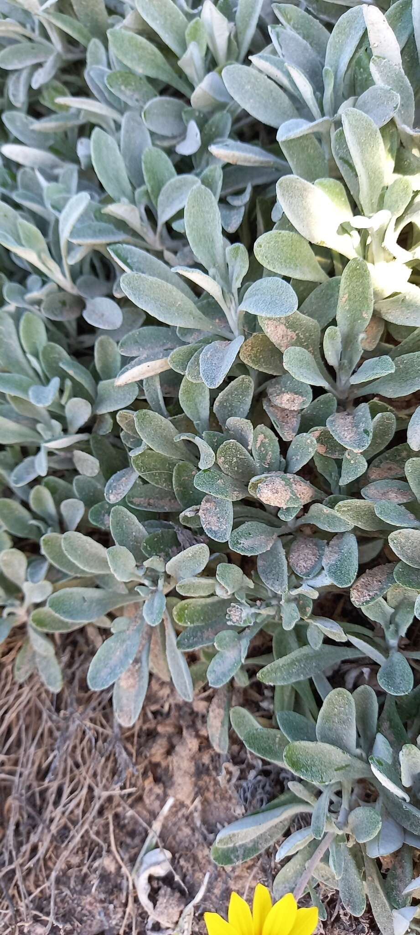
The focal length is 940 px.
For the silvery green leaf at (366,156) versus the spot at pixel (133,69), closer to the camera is the silvery green leaf at (366,156).
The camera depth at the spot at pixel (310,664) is forty-three centimetres.
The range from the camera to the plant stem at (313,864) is forty centimetres.
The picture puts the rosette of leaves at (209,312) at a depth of forty-five centimetres.
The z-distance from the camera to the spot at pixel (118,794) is fifty centimetres.
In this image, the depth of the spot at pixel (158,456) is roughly forty-six centimetres.
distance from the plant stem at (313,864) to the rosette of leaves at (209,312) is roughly twenty-five centimetres
